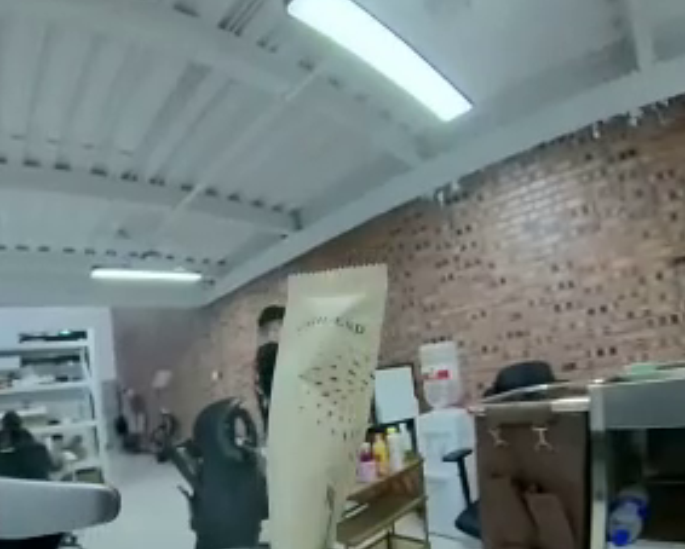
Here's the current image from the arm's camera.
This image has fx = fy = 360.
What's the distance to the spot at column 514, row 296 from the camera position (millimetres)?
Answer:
3373 mm
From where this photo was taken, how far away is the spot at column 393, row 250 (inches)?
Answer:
173.6 in
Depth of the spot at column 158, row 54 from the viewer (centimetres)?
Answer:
255.6 cm
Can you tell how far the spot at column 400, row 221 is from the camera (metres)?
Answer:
4.382 m
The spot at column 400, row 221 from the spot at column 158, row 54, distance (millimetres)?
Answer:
2957 mm
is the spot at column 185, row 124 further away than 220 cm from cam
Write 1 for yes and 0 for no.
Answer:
1
